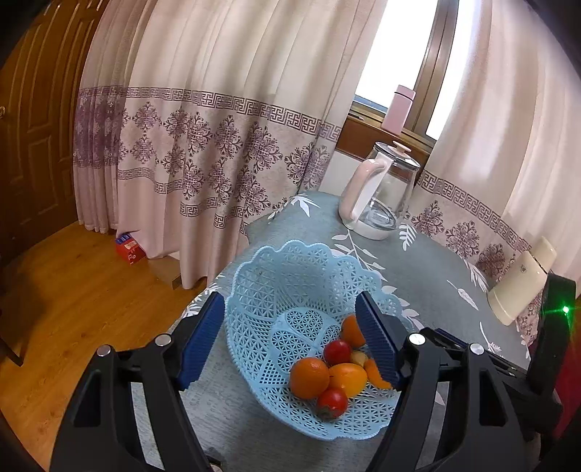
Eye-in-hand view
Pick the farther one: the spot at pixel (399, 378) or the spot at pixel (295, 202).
The spot at pixel (295, 202)
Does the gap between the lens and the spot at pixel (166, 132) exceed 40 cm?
Yes
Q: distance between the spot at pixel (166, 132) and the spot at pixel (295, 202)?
64.1 cm
